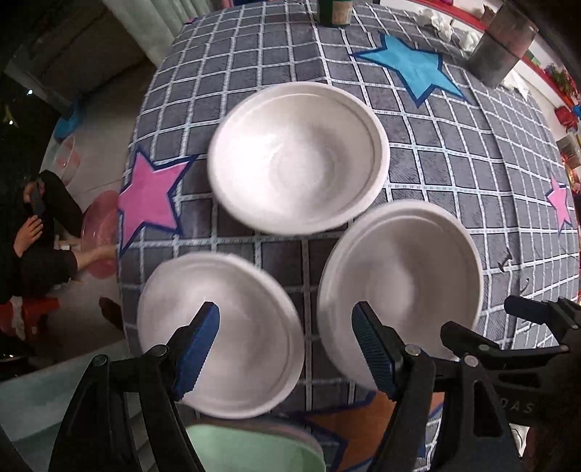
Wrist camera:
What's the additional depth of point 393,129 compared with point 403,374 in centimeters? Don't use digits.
eleven centimetres
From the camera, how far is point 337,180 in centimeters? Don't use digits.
seventeen centimetres
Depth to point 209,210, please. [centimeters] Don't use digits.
eighteen centimetres
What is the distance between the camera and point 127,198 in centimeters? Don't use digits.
eighteen centimetres
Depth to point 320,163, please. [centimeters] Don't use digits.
seventeen centimetres
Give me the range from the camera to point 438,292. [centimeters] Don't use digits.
fifteen centimetres
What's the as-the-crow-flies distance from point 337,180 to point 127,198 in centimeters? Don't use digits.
twenty centimetres
